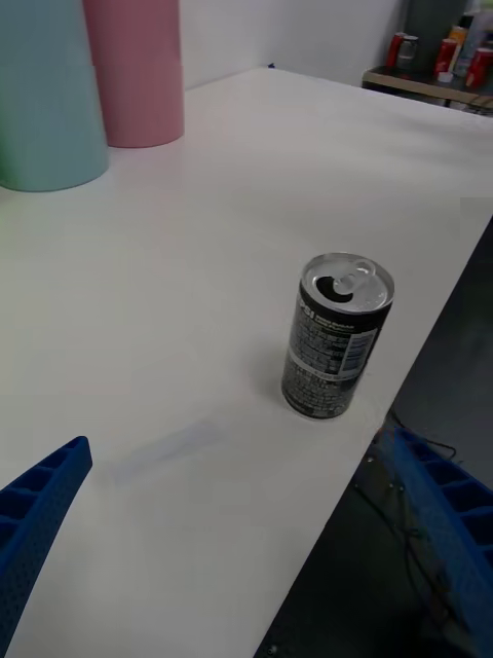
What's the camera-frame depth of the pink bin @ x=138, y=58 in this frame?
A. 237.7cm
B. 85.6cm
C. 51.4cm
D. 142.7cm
C.

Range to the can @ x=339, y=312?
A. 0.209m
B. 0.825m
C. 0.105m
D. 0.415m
A.

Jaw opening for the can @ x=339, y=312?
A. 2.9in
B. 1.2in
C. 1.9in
C.

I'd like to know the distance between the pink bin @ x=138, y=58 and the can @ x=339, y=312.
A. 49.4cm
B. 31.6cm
A.

